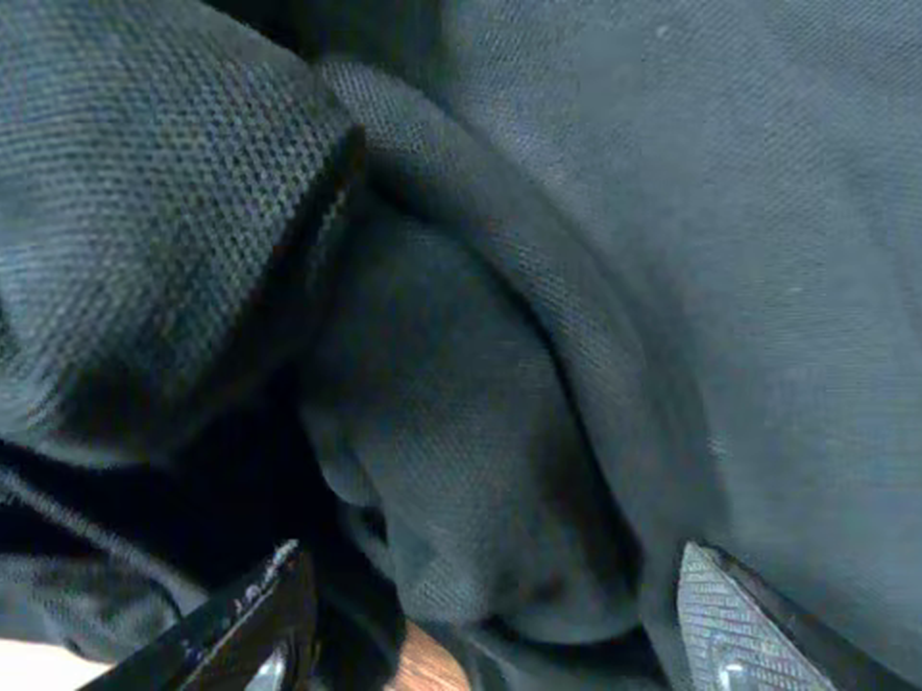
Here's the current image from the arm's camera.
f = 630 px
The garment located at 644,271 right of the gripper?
yes
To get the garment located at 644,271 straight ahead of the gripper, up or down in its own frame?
up
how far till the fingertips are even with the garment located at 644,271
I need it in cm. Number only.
3.7
